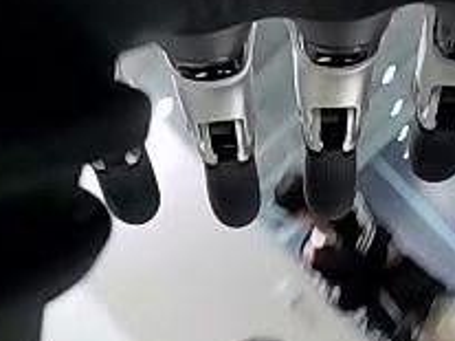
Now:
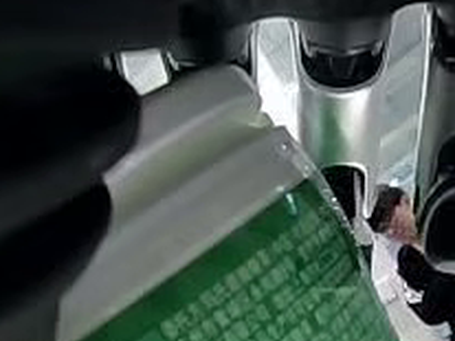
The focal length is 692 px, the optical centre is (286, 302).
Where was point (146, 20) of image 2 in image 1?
on the gripper
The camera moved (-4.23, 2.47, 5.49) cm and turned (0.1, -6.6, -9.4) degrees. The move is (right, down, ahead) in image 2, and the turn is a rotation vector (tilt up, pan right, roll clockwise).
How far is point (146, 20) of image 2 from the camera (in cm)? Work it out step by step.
Same point in image 1: it moves with the camera, so can't triangulate
Estimated depth ~ 6.3 cm
